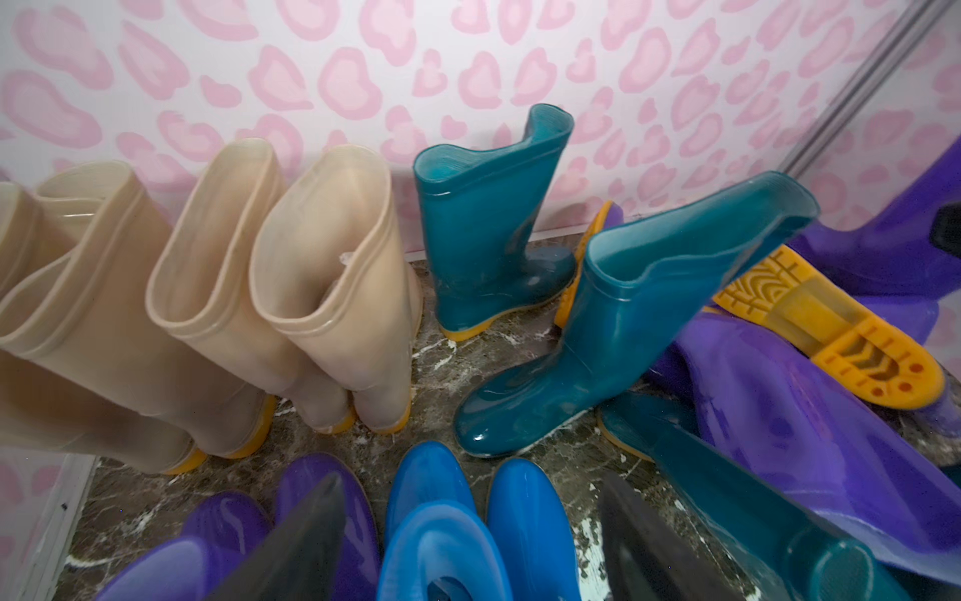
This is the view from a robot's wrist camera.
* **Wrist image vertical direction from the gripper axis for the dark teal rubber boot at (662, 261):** Up
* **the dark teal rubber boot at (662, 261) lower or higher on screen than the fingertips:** Higher
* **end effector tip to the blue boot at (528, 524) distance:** 0.272m
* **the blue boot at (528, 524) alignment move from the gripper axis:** Right: 0.056m / down: 0.232m
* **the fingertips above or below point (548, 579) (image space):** Above
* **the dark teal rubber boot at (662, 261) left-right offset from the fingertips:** Right: 0.112m
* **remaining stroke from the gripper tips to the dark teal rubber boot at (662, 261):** 0.121m
